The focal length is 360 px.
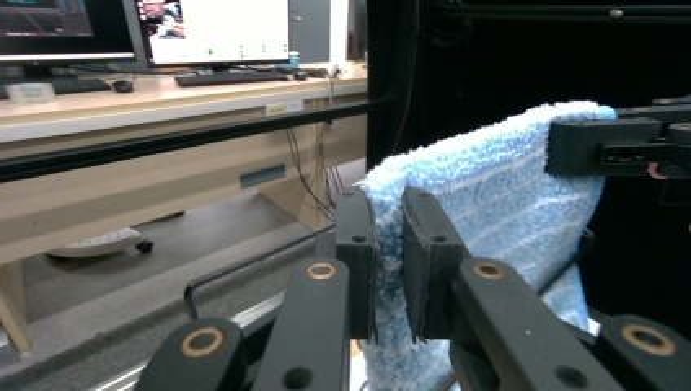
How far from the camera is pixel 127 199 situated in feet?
3.92

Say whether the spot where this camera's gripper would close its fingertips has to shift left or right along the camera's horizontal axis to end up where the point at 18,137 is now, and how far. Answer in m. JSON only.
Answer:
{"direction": "left", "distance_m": 0.858}

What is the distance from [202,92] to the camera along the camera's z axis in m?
1.27

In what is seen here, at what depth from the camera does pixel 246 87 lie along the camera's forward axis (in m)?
1.37

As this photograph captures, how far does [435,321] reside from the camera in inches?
3.20

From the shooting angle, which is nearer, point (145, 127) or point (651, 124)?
point (651, 124)

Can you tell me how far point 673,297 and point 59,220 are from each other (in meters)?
1.78

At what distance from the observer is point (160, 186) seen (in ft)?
4.10

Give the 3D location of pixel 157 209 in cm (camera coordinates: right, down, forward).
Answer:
(-68.1, 4.9, 127.1)

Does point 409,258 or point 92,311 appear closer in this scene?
point 409,258

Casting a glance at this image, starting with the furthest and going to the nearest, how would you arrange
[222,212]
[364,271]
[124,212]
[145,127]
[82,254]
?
[222,212]
[82,254]
[124,212]
[145,127]
[364,271]

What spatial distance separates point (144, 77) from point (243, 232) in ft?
2.68

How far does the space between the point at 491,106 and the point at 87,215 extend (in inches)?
56.77

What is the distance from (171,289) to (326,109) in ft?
3.10

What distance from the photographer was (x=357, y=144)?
1.78 m

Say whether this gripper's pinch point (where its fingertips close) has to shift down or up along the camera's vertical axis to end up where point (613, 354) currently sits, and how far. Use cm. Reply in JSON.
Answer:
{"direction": "down", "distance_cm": 1.8}

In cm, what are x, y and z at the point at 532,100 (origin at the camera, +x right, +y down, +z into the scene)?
(62.6, -32.2, 118.4)

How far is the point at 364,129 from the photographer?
5.775 feet

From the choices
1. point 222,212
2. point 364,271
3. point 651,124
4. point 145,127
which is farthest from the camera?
point 222,212

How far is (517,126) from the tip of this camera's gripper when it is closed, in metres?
0.08

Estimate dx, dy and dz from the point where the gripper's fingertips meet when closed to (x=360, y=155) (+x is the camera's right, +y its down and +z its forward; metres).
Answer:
(0.067, -0.214, 1.704)

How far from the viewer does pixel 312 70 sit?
1.71 meters

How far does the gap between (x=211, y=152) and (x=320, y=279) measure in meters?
1.36

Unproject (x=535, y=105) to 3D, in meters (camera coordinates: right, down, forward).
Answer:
(0.635, -0.305, 1.181)

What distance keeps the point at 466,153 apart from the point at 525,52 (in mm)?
1246

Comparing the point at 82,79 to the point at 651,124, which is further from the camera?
the point at 82,79

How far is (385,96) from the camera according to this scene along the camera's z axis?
1.35 metres
